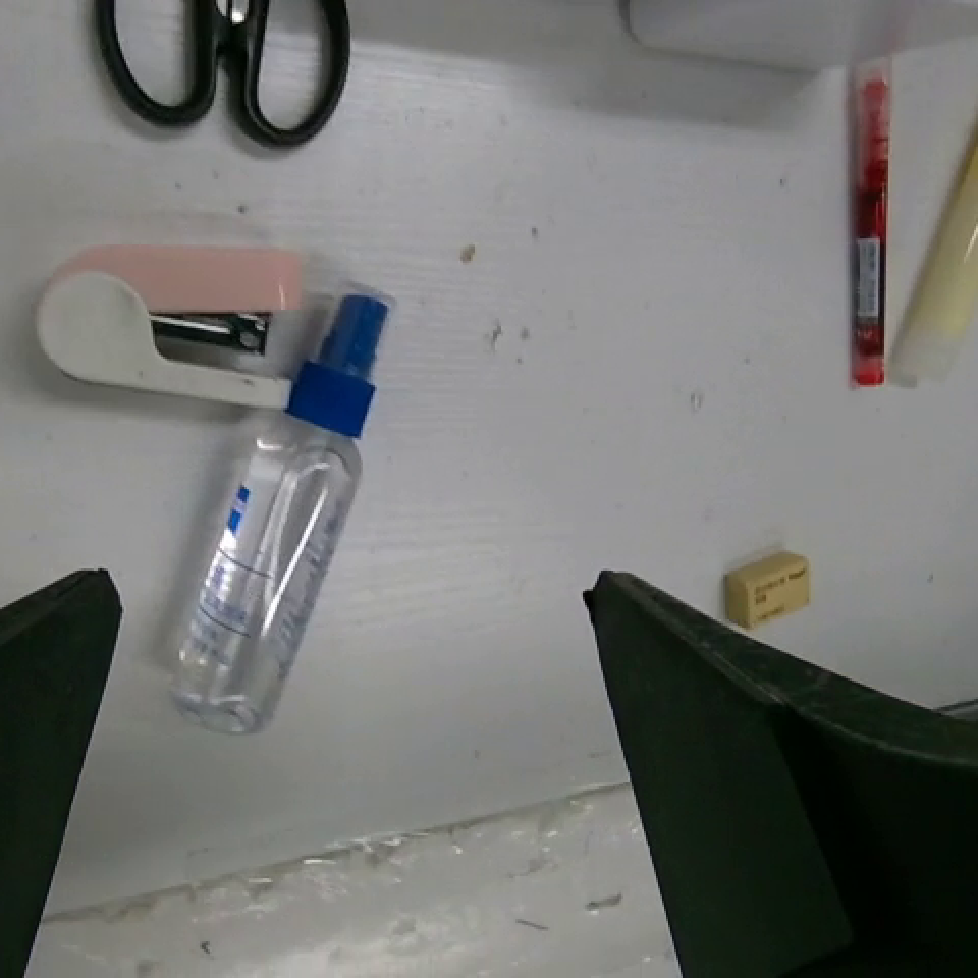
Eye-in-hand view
Which one is more in the foreground, the blue-capped glue bottle located at 241,632 or the yellow highlighter located at 964,249?
the blue-capped glue bottle
How long do you think the blue-capped glue bottle located at 241,632 is?
13.1 centimetres
Tell me the distance from the viewpoint to the black-handled scissors located at 227,29.
20.1 centimetres
